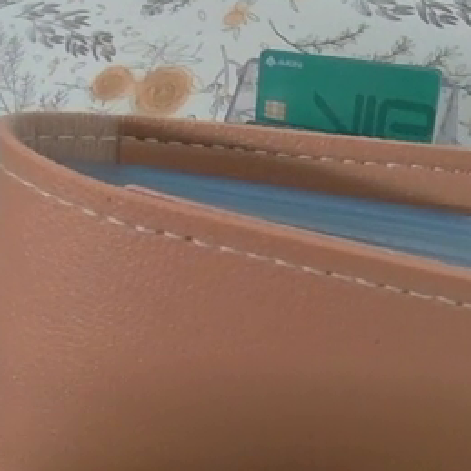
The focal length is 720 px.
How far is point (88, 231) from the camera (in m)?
0.074
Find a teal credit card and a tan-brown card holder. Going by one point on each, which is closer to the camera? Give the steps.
Teal credit card: at (348, 97), depth ≈ 31.9 cm
Tan-brown card holder: at (257, 351), depth ≈ 7.7 cm
Comparison: 7.7 < 31.9
Closer to the camera: tan-brown card holder
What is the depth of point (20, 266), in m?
0.080
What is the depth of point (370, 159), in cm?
9.3
